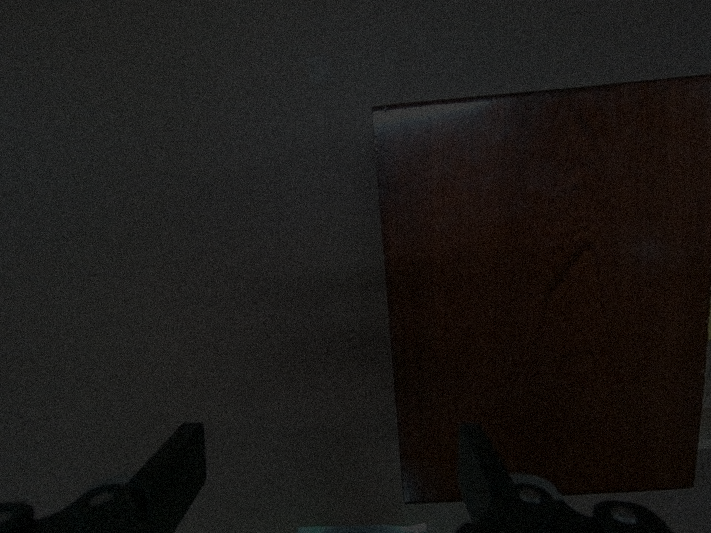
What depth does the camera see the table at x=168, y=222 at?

Approximately 0.546 m.

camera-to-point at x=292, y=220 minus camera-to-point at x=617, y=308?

Roughly 0.202 m farther from the camera.

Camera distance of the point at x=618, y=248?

The point at x=618, y=248 sits about 0.328 m away.

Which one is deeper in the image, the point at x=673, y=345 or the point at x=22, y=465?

The point at x=22, y=465 is the more distant one.

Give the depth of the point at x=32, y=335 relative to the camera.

The depth is 0.588 m.

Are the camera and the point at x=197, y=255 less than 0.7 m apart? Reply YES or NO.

YES

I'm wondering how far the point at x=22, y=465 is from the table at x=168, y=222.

My estimate is 0.445 m.

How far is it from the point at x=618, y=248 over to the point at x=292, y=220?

That's roughly 0.356 m.

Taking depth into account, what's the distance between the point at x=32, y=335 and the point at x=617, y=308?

Roughly 0.703 m in a straight line.

